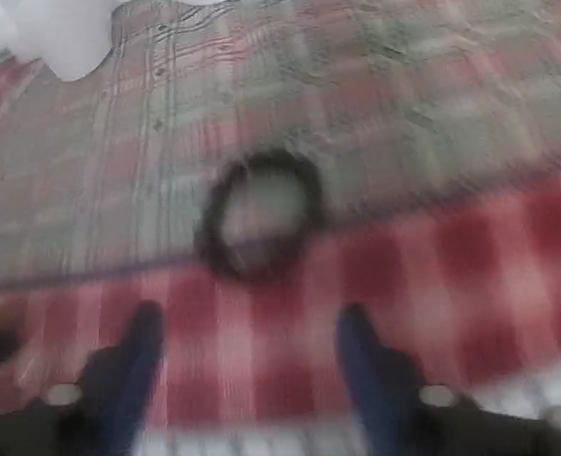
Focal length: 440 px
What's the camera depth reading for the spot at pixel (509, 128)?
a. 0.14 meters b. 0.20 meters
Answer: b.
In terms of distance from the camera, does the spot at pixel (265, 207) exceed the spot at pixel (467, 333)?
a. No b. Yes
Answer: b.
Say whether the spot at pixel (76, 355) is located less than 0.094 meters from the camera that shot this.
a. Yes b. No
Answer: b.
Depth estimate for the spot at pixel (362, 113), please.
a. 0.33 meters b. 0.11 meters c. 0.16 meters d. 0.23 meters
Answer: d.
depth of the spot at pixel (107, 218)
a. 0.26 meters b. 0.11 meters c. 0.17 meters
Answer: a.
